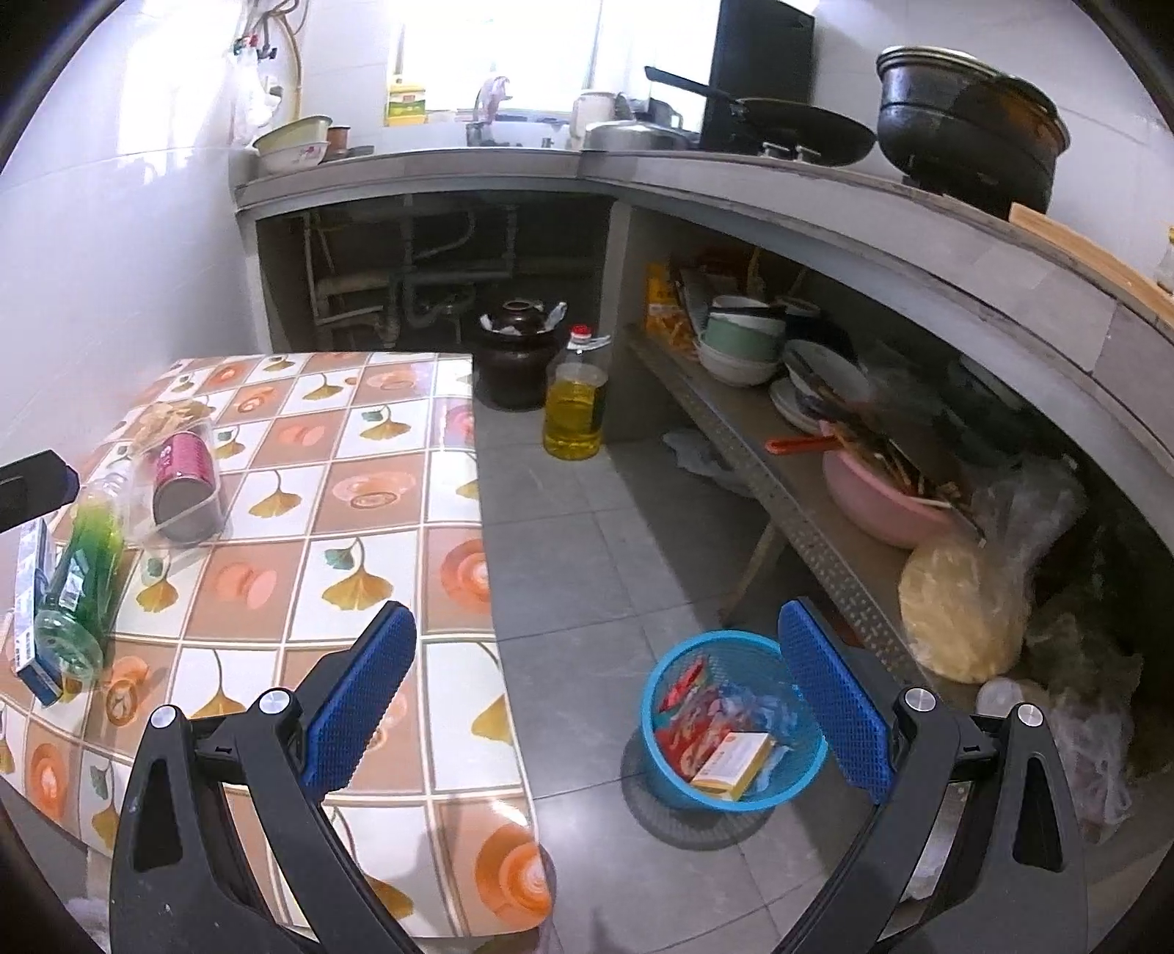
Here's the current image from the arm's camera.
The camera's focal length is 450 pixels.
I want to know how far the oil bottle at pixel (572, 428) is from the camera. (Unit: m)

1.165 meters

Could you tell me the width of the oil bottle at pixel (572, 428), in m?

0.145 meters

